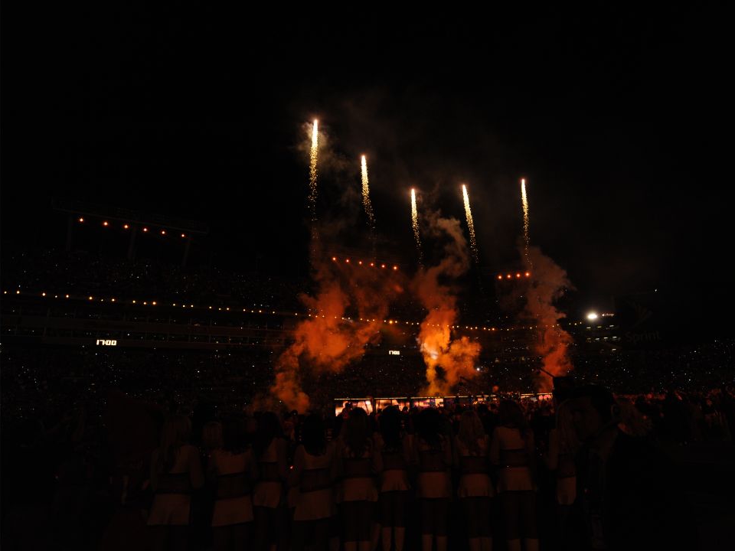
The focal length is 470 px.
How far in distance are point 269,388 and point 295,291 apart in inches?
410

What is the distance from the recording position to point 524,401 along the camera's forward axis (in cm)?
2584

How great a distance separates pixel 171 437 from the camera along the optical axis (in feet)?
18.5

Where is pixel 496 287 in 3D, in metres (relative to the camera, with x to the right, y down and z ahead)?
(15.20, 1.41, 54.70)

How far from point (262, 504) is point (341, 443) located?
3.91 ft

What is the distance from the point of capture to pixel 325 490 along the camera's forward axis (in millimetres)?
5864

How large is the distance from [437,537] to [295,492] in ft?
6.41

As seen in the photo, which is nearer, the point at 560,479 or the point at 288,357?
the point at 560,479

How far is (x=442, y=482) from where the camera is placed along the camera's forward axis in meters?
6.22

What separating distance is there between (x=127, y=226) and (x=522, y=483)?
3281cm

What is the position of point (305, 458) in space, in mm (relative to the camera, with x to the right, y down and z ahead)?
(-742, 2233, 5867)

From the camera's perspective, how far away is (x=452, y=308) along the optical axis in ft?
147

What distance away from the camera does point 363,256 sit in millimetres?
44849

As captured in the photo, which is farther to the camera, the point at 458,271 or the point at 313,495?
the point at 458,271

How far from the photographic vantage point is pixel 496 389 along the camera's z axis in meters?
34.5

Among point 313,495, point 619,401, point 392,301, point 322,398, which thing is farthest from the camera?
point 392,301

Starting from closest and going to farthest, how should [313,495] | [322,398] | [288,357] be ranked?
[313,495] < [322,398] < [288,357]

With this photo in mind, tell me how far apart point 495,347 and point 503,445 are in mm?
39574

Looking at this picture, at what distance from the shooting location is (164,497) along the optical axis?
5522 millimetres

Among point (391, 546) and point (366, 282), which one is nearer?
point (391, 546)

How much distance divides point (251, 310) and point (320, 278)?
8735 mm

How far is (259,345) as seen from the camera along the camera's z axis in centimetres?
3377

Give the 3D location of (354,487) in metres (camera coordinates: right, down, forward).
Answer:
(-0.15, 2.69, 6.04)
